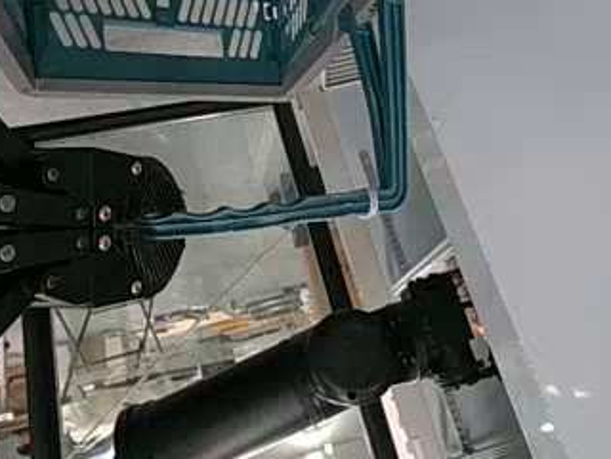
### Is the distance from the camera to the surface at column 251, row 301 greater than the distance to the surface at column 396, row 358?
Yes.

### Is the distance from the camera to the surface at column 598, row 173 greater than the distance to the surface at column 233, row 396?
No.

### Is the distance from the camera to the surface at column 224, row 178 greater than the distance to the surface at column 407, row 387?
Yes.

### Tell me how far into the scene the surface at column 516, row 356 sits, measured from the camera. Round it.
Approximately 0.24 metres.

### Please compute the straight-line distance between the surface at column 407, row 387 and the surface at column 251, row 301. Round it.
Approximately 0.31 metres.

